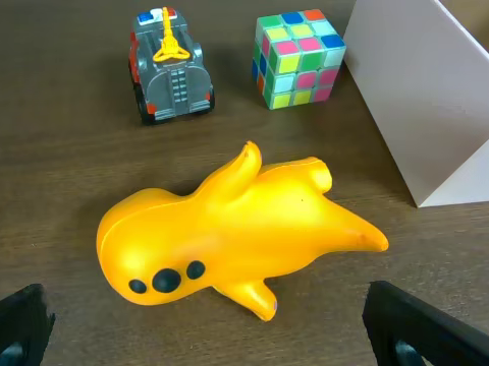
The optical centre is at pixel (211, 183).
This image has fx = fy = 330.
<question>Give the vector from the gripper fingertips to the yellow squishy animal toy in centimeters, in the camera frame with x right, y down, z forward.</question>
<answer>0.8, -0.7, 6.9</answer>
